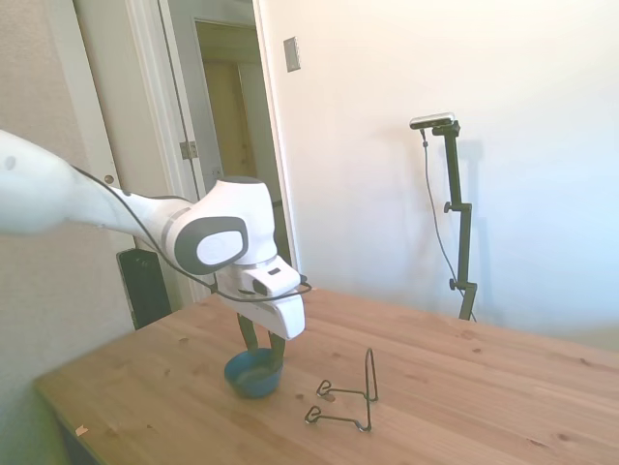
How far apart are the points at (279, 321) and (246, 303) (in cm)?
8.6
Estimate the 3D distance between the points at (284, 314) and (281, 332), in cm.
4.6
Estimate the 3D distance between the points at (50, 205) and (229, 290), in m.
0.349
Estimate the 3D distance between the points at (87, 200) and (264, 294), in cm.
27.9
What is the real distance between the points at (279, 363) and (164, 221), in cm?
32.3
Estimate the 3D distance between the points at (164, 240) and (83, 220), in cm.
10.7
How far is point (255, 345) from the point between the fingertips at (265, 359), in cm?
3.4
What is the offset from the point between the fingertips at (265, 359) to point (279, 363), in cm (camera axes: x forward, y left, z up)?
-2.8, -2.8, 0.2
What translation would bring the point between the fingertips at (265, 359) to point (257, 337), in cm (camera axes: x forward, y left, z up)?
1.4, 1.6, 3.8
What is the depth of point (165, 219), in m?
0.567
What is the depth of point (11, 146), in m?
0.379
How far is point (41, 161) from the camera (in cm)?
39.5
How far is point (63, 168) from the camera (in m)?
0.418
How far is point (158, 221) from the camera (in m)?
0.582
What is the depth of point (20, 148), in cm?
38.6
